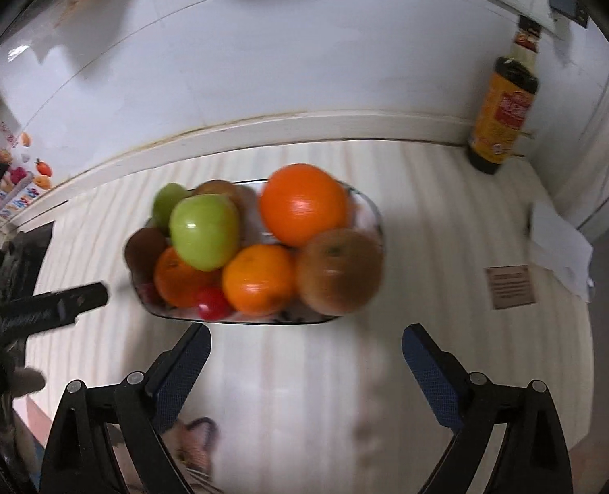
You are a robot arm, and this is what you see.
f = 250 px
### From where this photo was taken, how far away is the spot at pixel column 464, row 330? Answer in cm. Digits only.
19.3

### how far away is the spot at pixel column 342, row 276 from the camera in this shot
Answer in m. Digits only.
0.148

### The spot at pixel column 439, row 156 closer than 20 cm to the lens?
No

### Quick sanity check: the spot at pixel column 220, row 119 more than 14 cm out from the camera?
Yes

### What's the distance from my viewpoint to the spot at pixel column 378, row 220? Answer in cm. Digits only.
22.5

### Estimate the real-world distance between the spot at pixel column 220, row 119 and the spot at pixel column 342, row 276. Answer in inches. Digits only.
11.4

